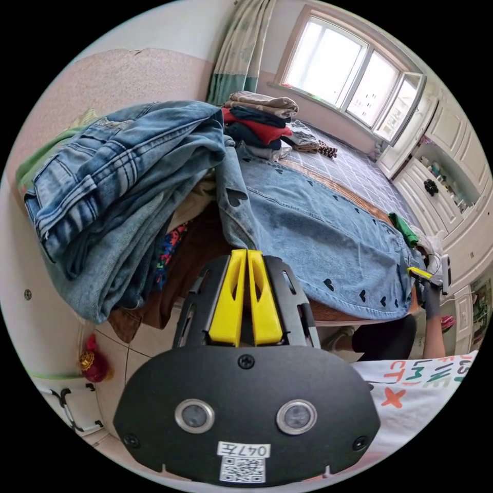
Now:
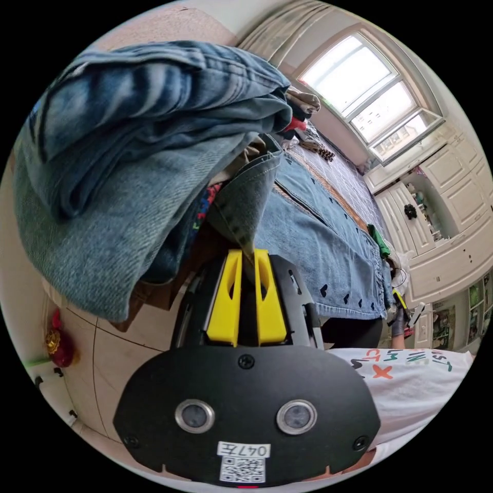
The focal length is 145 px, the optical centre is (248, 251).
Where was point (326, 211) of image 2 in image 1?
[329, 212]
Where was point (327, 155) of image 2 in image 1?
[330, 151]
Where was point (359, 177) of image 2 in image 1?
[372, 165]
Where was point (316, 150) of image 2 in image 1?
[315, 150]
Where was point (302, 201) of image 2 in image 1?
[295, 208]
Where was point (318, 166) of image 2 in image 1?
[319, 167]
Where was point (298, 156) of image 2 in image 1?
[293, 163]
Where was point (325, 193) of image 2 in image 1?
[328, 192]
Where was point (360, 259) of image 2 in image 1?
[377, 253]
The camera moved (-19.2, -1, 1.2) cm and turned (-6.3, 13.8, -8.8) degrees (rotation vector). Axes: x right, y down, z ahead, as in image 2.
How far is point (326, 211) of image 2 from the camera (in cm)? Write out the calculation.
Match in image 1: (329, 212)
Lens distortion: too large to triangulate
Estimated depth ~ 91.4 cm
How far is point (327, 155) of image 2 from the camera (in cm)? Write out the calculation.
Match in image 1: (330, 151)
Lens distortion: too large to triangulate
Estimated depth ~ 166.1 cm
